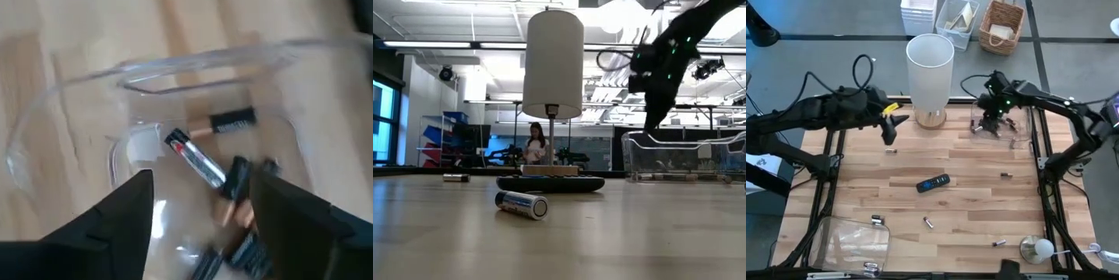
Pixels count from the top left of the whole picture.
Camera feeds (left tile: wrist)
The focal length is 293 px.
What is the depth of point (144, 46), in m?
0.228
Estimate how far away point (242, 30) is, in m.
0.225
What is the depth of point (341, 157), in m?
0.218
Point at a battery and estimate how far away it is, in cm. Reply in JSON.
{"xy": [195, 157], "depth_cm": 21.9}
